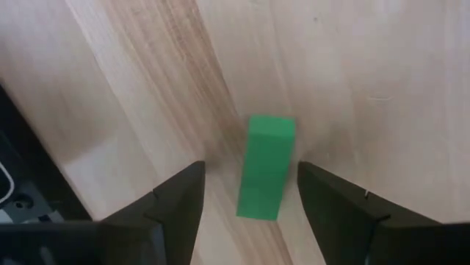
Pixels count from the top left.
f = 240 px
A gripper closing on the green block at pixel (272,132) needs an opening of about 1.6 cm.
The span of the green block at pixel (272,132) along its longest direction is 4.2 cm.
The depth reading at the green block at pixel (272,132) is 8.8 cm.
